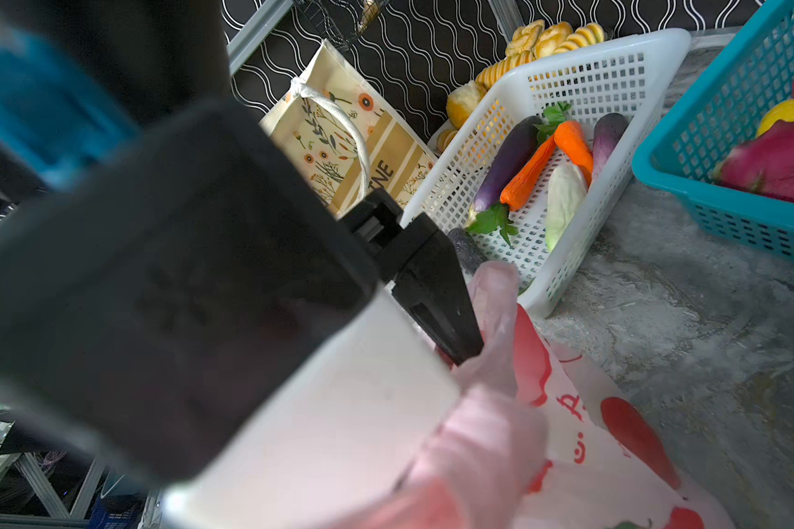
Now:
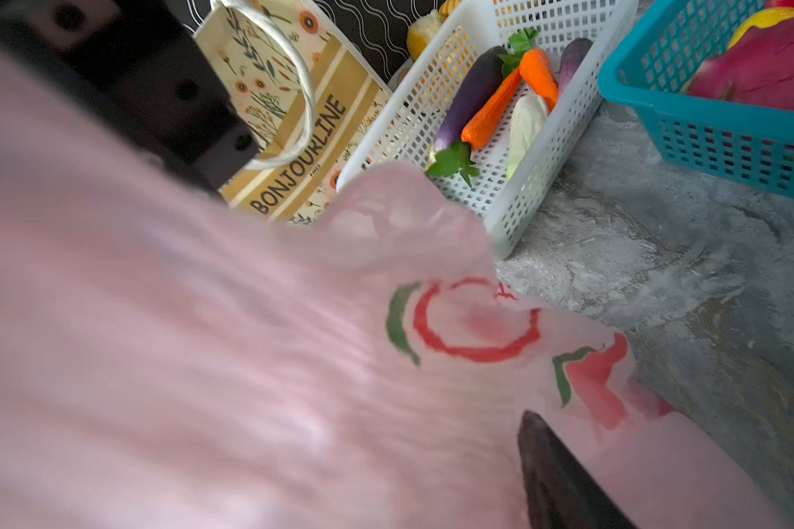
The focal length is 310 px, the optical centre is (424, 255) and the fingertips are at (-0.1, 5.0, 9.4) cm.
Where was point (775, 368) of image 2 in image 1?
out of view
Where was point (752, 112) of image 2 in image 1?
[785, 207]
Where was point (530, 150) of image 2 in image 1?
[571, 225]
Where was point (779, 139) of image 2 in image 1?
out of view
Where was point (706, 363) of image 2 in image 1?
[759, 439]
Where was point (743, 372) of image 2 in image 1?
out of view
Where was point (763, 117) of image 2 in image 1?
out of view
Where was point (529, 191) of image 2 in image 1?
[569, 257]
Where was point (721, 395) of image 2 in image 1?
[777, 475]
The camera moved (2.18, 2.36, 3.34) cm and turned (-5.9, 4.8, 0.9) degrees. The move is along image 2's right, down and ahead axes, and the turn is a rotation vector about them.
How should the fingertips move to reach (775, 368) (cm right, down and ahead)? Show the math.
In image 1: out of view, so can't triangulate
Depth ≈ 19.8 cm
Right of the camera ≈ 22.5 cm
Down from the camera ≈ 6.8 cm
From the fingertips = (right, down, depth) - fingertips = (22.5, 6.8, 19.8) - (-0.1, 5.0, 9.4) = (22.6, 1.8, 10.4) cm
Between the fingers? no
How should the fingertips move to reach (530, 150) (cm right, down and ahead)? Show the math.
In image 1: (571, 225)
Lens distortion: small, but non-square pixels can throw off triangulation
Depth ≈ 25.2 cm
Right of the camera ≈ 8.7 cm
Down from the camera ≈ -8.0 cm
From the fingertips = (right, down, depth) - fingertips = (8.7, -8.0, 25.2) - (-0.1, 5.0, 9.4) = (8.8, -13.0, 15.8) cm
Between the fingers? no
